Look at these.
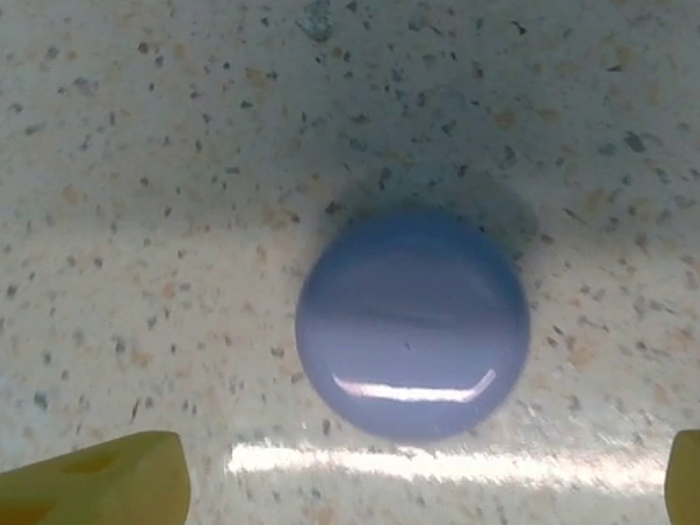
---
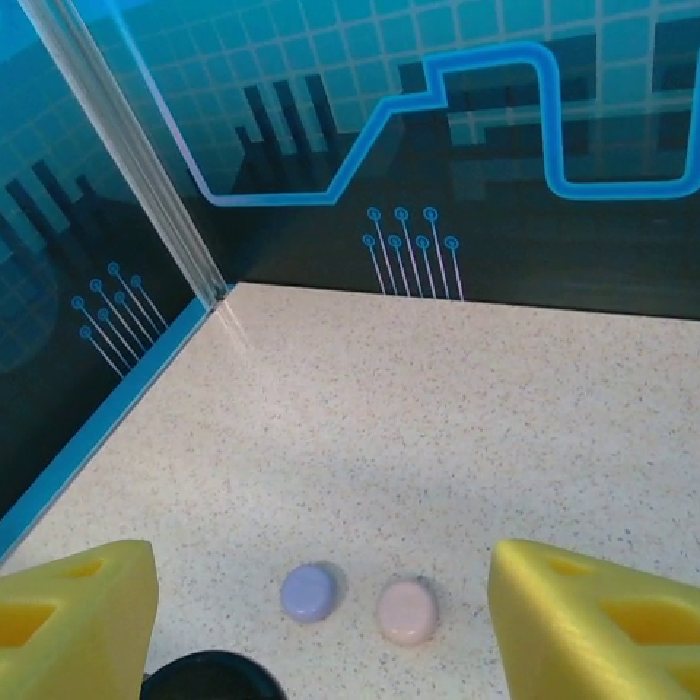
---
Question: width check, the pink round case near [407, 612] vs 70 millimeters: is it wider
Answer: No.

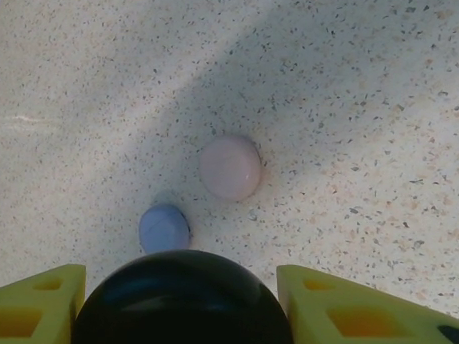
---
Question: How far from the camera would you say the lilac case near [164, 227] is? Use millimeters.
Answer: 322

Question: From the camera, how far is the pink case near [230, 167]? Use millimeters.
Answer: 281

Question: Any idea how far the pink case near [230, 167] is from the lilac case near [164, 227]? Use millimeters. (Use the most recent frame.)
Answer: 82

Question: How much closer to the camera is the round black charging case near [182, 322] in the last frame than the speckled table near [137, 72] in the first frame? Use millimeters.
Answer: 66

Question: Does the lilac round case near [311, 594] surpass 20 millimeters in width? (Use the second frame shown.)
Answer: Yes.

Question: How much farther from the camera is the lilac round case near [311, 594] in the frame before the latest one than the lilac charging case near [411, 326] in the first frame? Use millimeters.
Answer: 360

